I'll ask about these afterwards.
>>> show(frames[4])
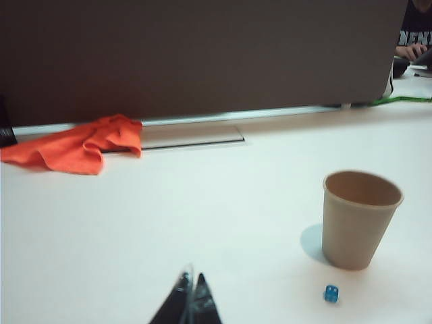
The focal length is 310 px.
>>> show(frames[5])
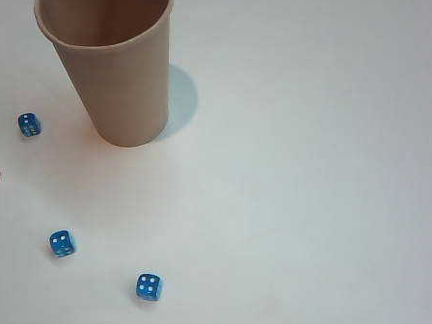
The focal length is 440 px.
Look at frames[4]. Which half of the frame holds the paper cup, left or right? right
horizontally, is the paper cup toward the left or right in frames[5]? left
